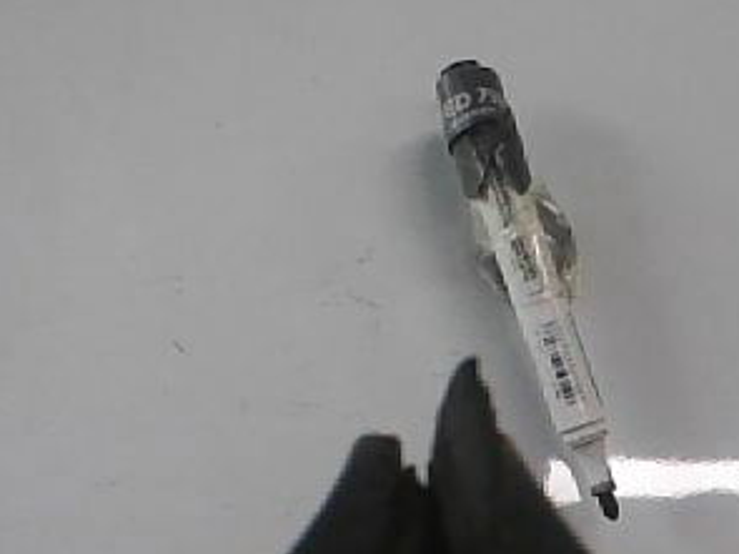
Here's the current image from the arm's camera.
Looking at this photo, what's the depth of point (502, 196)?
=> From where the picture was taken, point (502, 196) is about 349 millimeters away.
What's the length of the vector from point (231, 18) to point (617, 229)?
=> Measured in 3D, the distance from point (231, 18) to point (617, 229) is 142 millimeters.
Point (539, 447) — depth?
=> Seen from the camera, point (539, 447) lies at a depth of 354 millimeters.
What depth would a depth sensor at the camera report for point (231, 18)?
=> Point (231, 18) appears at a camera distance of 401 millimeters.
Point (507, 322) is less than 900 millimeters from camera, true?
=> yes
